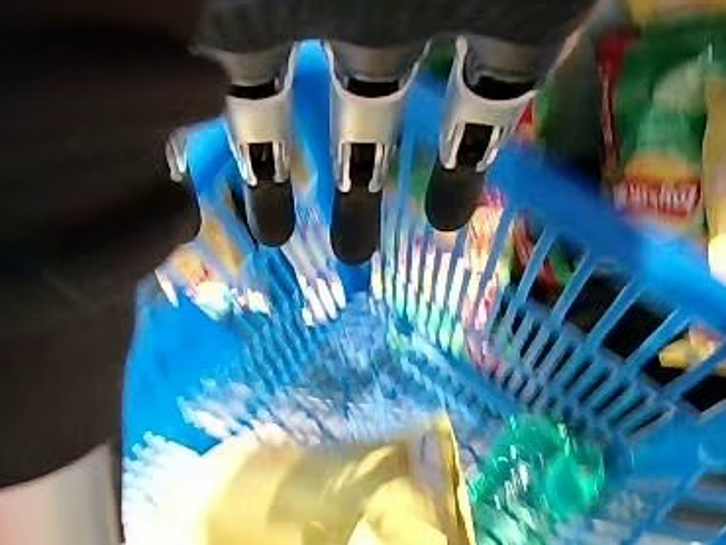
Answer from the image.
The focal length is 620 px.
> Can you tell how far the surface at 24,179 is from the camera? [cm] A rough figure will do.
5cm
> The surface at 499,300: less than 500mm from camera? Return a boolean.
true
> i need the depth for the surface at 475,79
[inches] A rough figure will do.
5in
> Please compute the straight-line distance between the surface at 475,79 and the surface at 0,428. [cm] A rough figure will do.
11cm
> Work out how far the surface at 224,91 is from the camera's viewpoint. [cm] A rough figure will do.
7cm
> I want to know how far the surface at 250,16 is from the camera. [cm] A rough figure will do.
8cm
